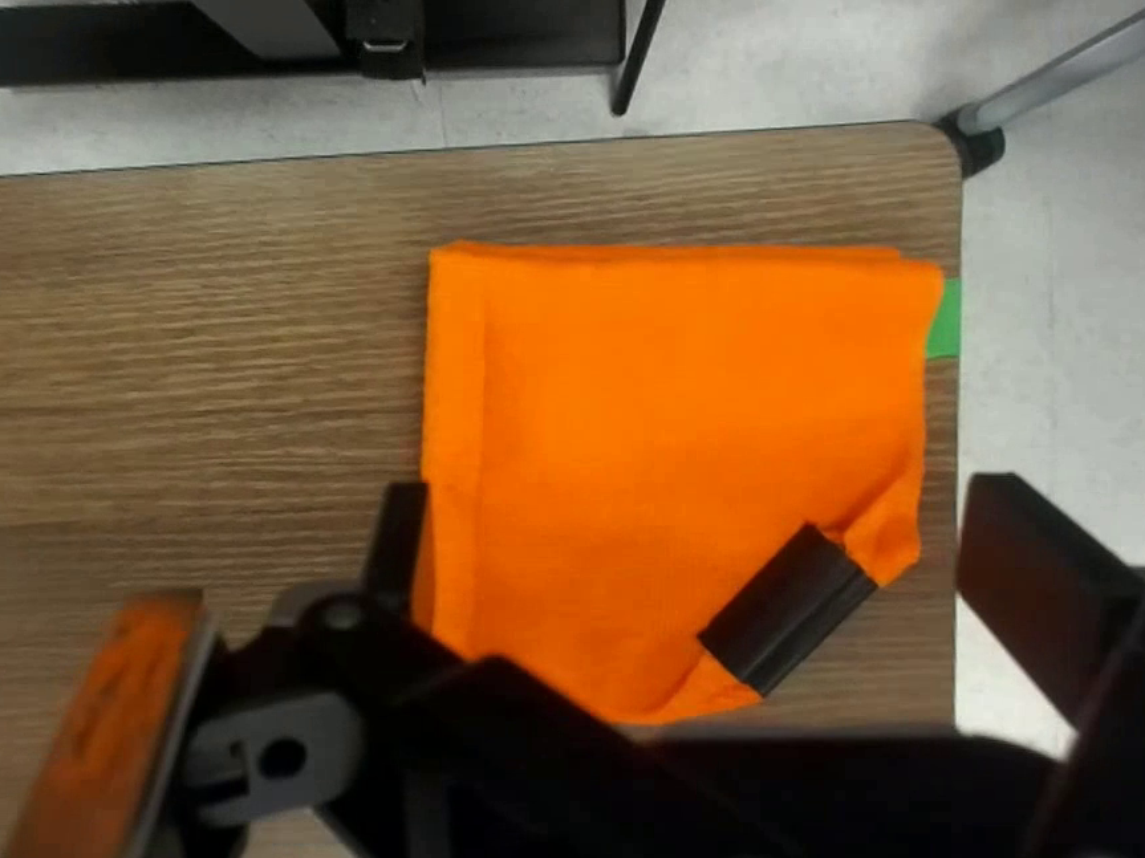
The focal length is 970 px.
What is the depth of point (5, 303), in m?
0.298
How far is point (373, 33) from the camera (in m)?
0.308
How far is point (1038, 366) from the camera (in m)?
1.032
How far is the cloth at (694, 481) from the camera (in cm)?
30.6
